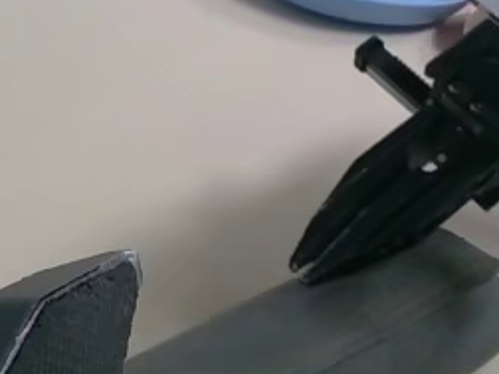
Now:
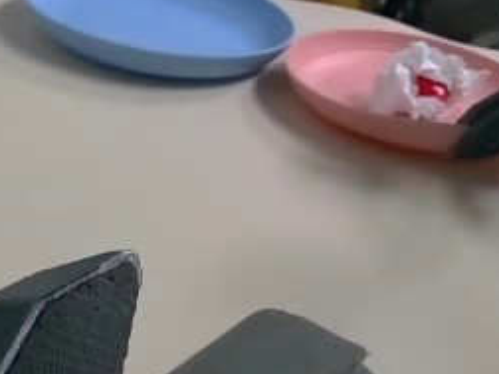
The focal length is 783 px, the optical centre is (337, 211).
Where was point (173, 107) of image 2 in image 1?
hidden
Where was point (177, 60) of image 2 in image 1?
[368, 7]
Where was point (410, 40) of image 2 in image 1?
out of view
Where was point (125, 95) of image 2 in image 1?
[317, 38]
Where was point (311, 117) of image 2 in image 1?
hidden
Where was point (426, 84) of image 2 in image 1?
out of view
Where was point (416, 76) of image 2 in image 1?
out of view
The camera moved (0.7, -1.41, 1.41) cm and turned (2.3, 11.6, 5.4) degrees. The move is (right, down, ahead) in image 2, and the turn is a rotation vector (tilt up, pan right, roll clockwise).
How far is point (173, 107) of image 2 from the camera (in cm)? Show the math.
Match in image 1: hidden, so can't triangulate
Estimated depth ≈ 48.3 cm
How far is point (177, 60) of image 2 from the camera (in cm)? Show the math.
Match in image 1: (368, 7)
Lens distortion: small
Without the rotation = (368, 7) rotated by (-2.3, -11.6, -5.4) degrees = (191, 43)
Parallax in y = 43 − 60 = -17 px
Pixels from centre = 43 − 211 = -168 px
Depth = (focal length × move down − pixels from centre × move ahead) / parallax = (783 × (-1.41) − (-168) × 1.41) / (-17) = (-1104.03 − (-236.88)) / (-17) = -867.15 / (-17) = 51.0 cm
